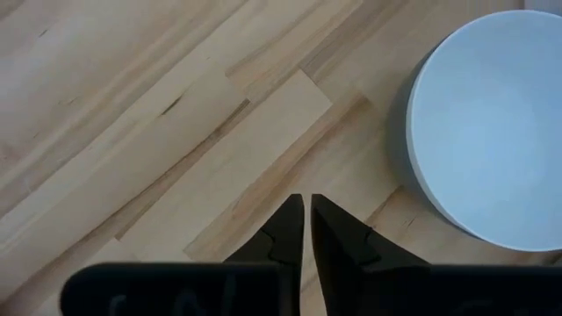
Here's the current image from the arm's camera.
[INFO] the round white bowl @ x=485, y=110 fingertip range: 0.169m
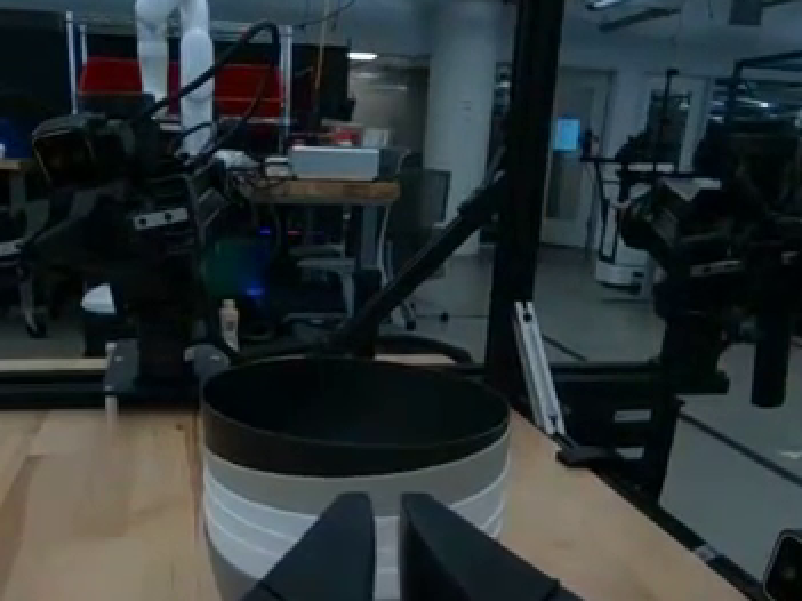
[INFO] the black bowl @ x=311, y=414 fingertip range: 0.330m
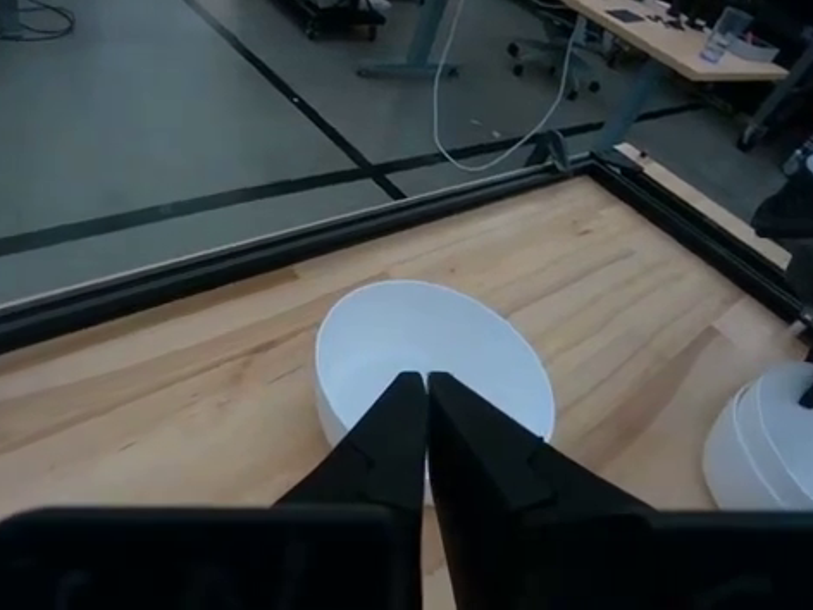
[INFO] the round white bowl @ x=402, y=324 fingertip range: 0.295m
